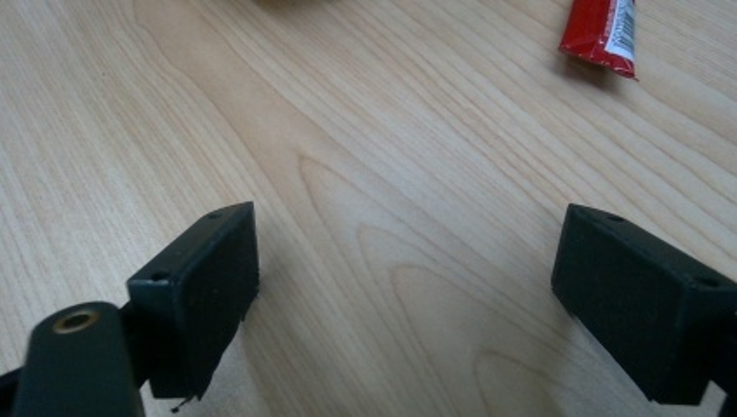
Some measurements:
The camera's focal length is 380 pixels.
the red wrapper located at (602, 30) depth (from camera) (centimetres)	12.7
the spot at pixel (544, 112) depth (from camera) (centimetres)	12.8
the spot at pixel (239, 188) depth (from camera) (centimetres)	11.5
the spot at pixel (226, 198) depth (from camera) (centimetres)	11.4
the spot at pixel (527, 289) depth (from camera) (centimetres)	10.0
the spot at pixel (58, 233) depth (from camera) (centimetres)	10.9
